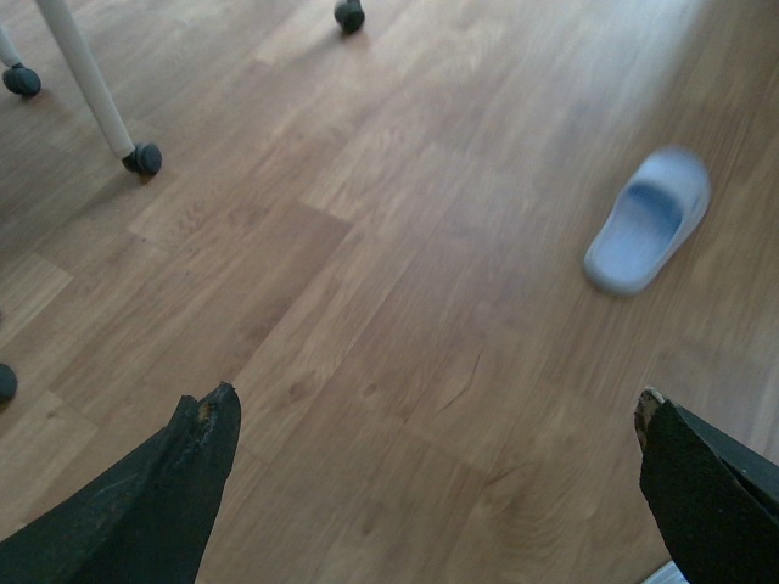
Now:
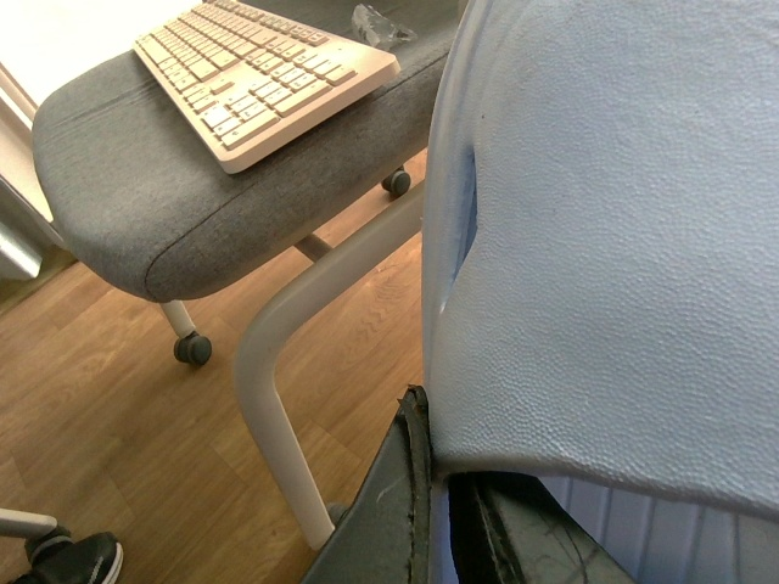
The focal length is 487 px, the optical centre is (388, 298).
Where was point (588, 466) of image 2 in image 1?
moved
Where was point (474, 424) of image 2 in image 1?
moved
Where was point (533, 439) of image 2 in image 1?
moved
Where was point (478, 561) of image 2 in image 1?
on the gripper
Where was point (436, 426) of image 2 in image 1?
on the gripper
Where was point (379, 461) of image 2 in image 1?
on the gripper
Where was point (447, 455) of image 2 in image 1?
on the gripper
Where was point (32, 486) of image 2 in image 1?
out of view
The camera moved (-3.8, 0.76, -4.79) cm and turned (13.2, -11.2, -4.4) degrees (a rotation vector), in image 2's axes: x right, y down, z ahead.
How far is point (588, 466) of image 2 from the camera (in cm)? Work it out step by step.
In image 1: it moved, so can't triangulate
Depth by eye ≈ 6.1 cm
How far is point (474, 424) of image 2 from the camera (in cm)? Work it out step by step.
In image 1: it moved, so can't triangulate
Depth by eye ≈ 7.1 cm
